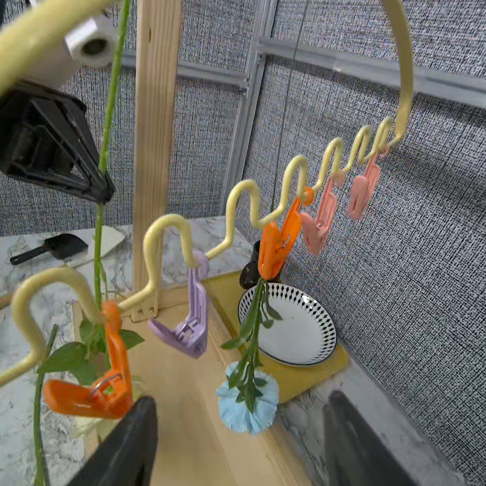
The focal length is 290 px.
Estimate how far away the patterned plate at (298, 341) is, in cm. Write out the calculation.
True span ~ 15.4 cm
Edges: (292, 365), (306, 293)
Span in the image = sqrt((306 - 292)**2 + (365 - 293)**2) = 73 px
Depth = focal length * true span / span in the image = 290 * 15.4 / 73 = 61.2 cm
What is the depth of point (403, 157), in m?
0.506
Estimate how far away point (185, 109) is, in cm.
79.1
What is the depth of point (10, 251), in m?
0.647
